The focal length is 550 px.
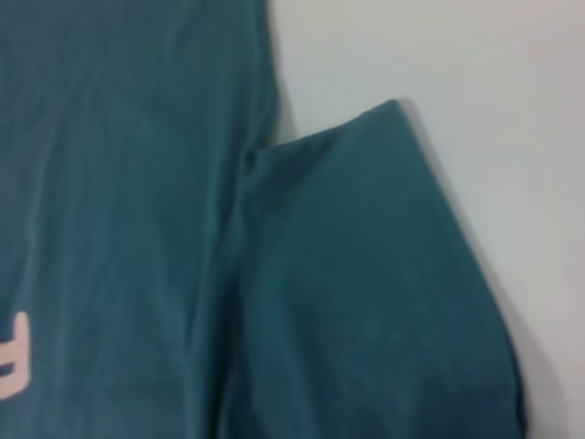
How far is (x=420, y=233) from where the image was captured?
0.23 meters

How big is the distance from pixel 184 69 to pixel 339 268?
0.17 metres

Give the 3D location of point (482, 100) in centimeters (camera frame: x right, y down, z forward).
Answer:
(7.9, -5.2, 24.0)

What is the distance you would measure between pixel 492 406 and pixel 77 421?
0.671 ft

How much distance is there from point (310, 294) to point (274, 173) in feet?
0.21

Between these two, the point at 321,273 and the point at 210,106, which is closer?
the point at 321,273

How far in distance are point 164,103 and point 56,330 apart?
0.478 feet

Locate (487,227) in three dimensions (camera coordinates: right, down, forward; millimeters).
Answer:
(75, 2, 220)

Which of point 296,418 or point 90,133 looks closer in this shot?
point 296,418

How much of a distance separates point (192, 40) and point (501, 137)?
0.20m

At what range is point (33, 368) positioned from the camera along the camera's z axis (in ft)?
1.03

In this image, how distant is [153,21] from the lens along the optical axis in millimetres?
371

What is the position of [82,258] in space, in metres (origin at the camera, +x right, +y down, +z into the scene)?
(-0.125, 0.022, 0.325)

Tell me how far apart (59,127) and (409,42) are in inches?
9.61

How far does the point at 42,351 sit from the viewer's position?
31.5 centimetres

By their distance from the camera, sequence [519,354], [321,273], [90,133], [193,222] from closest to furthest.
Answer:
[519,354]
[321,273]
[193,222]
[90,133]

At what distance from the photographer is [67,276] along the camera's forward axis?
32.6cm

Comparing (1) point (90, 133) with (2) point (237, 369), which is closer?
(2) point (237, 369)

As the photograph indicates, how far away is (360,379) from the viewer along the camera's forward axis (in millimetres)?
222

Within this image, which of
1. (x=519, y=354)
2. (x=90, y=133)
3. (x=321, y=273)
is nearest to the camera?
(x=519, y=354)

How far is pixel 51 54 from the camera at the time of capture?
0.42 m

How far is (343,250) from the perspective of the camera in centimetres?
24.5

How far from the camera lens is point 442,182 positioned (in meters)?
0.23
